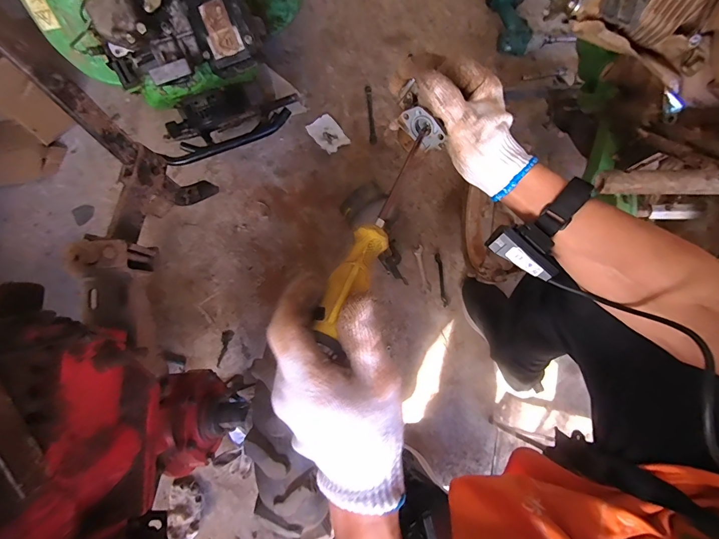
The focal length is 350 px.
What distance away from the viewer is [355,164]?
99.9 cm

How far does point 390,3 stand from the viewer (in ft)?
3.733

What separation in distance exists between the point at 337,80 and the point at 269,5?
25.8cm

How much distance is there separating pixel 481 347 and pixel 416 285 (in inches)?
8.32

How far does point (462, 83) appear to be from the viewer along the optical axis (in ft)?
1.156

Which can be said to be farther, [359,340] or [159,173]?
[159,173]

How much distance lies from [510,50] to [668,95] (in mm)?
784

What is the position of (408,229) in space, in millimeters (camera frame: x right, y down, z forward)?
(131, -107, 921)

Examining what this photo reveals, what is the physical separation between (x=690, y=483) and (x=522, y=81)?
105.2cm

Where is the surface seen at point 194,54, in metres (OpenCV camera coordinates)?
(-0.315, -0.411, 0.664)

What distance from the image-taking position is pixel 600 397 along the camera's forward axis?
1.414 feet

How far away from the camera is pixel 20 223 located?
0.983 m

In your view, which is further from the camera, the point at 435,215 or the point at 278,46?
the point at 278,46

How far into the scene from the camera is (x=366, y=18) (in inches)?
43.88

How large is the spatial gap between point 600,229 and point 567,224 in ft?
0.093

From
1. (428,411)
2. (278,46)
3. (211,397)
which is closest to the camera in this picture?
(211,397)

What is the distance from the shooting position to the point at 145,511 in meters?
0.447

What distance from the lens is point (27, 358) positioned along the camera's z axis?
0.334 m

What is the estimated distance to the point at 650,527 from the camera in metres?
0.364

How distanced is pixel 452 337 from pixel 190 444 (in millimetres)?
585

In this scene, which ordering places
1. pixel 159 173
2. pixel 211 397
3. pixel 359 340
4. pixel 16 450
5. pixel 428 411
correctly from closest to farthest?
pixel 359 340
pixel 16 450
pixel 159 173
pixel 211 397
pixel 428 411

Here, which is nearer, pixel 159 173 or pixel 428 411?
pixel 159 173

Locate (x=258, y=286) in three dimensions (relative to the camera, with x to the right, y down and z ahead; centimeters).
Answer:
(-25.9, 4.3, 89.4)
